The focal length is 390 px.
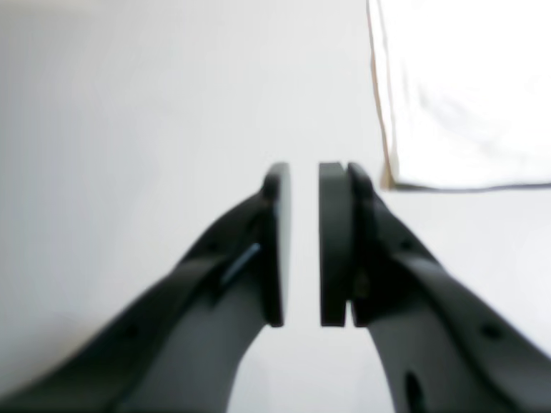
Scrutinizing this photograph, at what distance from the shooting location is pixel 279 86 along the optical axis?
0.923 ft

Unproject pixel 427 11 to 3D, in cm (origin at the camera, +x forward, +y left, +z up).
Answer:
(29.5, -11.9, 15.4)

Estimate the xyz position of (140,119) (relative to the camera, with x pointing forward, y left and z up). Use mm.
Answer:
(288, 95, 62)

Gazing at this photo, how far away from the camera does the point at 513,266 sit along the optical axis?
192 mm

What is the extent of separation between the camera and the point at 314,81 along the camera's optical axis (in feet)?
0.911

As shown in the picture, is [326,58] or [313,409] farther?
[326,58]

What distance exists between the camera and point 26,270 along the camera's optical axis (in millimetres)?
244

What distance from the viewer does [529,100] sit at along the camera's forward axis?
24.0 centimetres

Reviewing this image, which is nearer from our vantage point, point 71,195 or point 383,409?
point 383,409

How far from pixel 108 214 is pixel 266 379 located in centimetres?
14.2

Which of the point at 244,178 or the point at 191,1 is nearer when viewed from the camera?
the point at 244,178

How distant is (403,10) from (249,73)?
133 millimetres

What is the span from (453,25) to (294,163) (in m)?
0.169

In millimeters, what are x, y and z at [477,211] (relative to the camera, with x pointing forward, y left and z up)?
(211, -115, -3)

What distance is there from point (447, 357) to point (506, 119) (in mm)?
228

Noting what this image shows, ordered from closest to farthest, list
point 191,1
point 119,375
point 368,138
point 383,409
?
point 119,375
point 383,409
point 368,138
point 191,1

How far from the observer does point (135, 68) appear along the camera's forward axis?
316 millimetres

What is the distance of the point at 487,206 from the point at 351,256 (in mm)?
156

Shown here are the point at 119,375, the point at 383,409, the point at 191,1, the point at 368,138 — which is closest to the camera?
the point at 119,375

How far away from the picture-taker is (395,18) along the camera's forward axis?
0.296 m

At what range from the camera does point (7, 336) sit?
226 mm

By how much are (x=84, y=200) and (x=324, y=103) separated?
16.9 centimetres

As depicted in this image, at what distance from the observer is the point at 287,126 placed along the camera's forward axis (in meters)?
0.262
